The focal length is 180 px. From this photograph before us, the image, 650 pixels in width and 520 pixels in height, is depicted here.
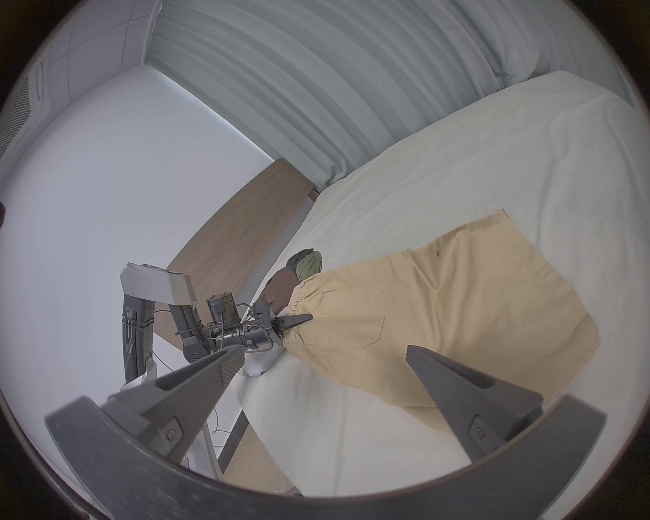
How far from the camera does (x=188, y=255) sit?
2.703ft

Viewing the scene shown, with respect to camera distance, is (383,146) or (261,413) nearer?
(261,413)

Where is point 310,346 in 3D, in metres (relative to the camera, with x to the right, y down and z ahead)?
(-0.026, 0.162, 0.310)

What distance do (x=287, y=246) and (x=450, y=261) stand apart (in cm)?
98.4

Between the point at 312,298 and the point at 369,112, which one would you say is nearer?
the point at 312,298

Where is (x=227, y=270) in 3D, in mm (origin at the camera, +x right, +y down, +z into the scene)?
(-556, 56, 930)

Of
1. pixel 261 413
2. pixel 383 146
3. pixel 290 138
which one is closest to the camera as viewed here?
pixel 261 413

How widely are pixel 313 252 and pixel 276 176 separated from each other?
93.5 cm

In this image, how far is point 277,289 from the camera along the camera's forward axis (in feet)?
2.020

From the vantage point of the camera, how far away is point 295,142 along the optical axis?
3.841ft

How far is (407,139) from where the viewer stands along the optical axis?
85.6cm

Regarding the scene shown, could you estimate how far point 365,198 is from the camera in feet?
2.282

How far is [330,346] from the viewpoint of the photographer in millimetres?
283

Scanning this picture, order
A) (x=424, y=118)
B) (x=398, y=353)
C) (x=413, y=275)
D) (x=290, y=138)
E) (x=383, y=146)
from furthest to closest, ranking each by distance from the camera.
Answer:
(x=290, y=138), (x=383, y=146), (x=424, y=118), (x=413, y=275), (x=398, y=353)

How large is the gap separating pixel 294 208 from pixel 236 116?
0.904m

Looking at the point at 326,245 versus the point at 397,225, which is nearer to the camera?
the point at 397,225

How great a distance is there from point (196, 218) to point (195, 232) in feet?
0.313

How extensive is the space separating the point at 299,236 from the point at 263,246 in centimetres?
25.2

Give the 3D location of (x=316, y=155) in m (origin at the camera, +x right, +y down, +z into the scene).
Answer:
(-0.063, -0.801, 1.223)

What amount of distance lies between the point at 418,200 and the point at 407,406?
453 mm

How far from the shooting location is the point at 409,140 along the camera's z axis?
2.661 feet

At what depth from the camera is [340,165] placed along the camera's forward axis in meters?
1.259

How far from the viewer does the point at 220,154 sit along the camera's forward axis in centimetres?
108.2
